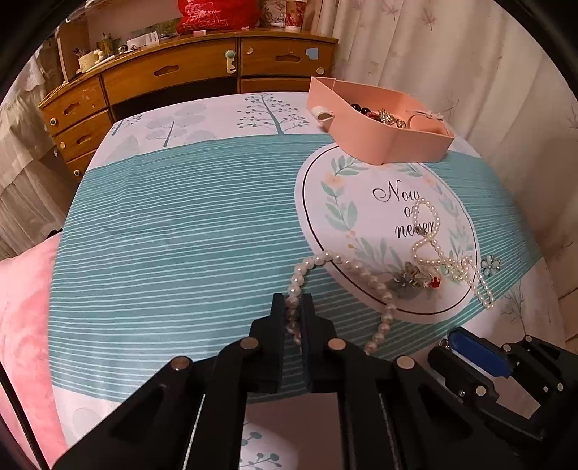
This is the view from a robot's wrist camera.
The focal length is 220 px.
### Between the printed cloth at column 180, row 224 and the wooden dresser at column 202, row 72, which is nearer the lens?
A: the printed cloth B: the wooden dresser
A: the printed cloth

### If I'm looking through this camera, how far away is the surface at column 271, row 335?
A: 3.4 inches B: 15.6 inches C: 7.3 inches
A: 3.4 inches

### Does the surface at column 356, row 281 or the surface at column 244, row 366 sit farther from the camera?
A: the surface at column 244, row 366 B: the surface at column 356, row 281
B: the surface at column 356, row 281

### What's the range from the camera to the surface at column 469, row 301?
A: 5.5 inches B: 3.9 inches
A: 5.5 inches

